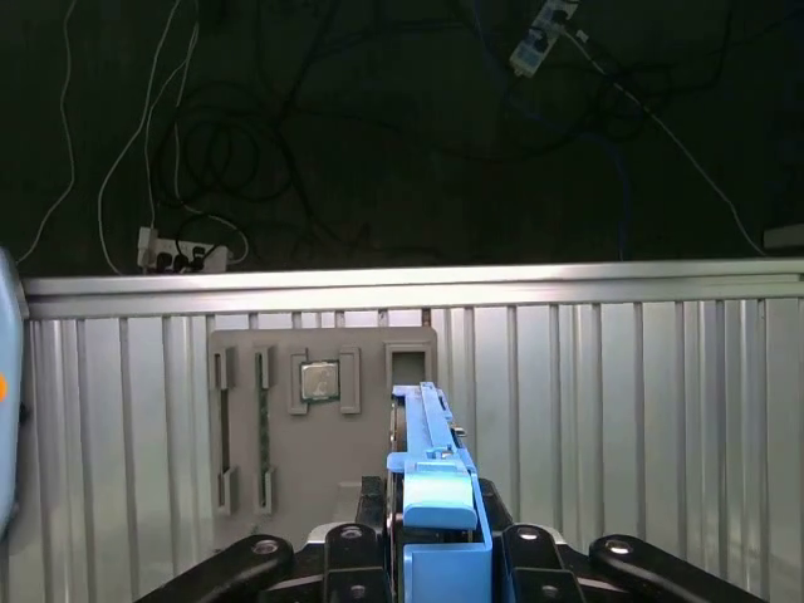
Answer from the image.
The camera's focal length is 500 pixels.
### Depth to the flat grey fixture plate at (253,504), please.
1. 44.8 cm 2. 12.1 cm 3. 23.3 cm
1

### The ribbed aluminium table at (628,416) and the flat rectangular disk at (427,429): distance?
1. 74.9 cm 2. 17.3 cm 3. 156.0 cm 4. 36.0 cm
4

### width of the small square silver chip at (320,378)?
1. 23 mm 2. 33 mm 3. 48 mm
2

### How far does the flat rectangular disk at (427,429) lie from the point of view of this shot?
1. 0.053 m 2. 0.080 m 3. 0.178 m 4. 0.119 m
3

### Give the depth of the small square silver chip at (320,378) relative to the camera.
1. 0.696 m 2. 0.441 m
2

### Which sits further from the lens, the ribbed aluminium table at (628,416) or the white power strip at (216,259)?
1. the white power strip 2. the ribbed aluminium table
1

